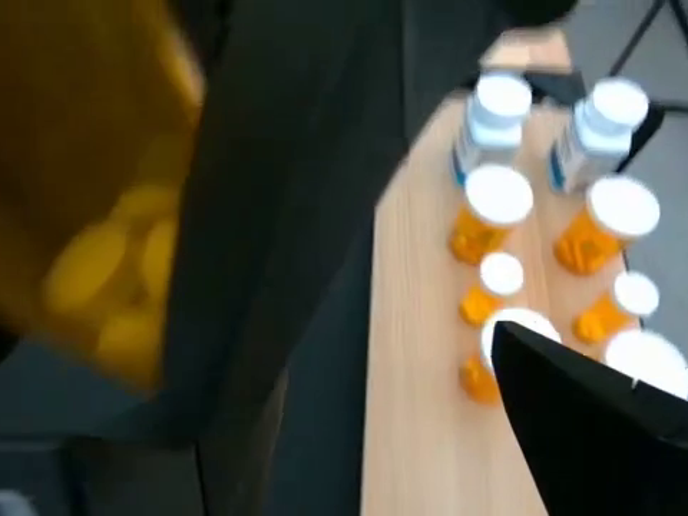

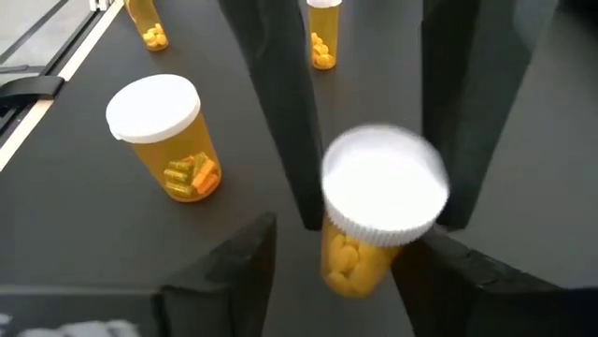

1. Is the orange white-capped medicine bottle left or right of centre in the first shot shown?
right
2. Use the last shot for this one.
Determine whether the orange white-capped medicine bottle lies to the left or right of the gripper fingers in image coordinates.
left
